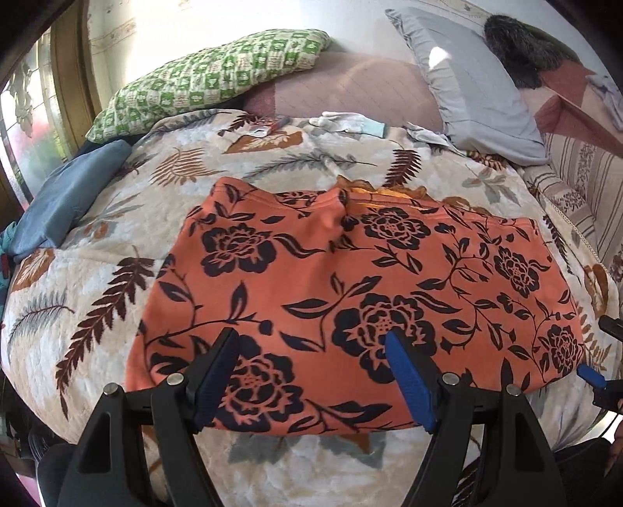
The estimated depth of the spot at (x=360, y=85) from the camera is 18 in.
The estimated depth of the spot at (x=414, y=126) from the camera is 18 in.
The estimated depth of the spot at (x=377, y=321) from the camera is 6 in.
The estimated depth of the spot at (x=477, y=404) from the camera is 2 in.
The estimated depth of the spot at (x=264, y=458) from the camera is 5 in.
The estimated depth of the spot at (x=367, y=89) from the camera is 18 in.
